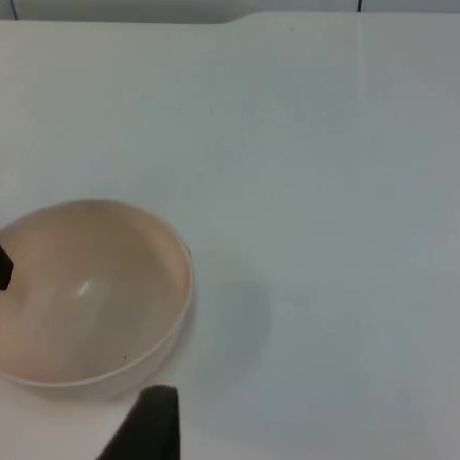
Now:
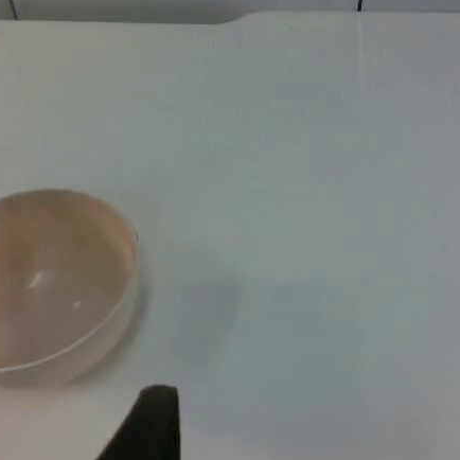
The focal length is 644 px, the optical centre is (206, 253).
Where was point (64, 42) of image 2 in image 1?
[63, 42]
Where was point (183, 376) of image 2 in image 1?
[182, 377]
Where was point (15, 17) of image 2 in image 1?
[15, 17]
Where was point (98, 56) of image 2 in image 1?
[97, 56]
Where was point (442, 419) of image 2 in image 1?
[441, 420]
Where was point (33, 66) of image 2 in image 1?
[32, 66]
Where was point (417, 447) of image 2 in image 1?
[415, 449]
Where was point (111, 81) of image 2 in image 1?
[110, 80]
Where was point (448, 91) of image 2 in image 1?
[448, 91]
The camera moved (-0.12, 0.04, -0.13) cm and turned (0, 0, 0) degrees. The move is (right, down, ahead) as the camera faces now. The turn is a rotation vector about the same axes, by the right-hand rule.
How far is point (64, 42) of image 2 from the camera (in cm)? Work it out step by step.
Match in image 1: (63, 42)
Lens distortion: small
Corrected for the turn = (63, 42) rotated by (0, 0, 0) degrees = (63, 42)
Shift in x = 63 - 64 = -1 px, too small to triangulate
Depth by eye ~ 70.3 cm
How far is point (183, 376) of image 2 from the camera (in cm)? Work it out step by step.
Match in image 1: (182, 377)
Lens distortion: small
Corrected for the turn = (182, 377) rotated by (0, 0, 0) degrees = (182, 377)
Shift in x = 182 - 183 = -1 px, too small to triangulate
Depth by eye ~ 43.1 cm
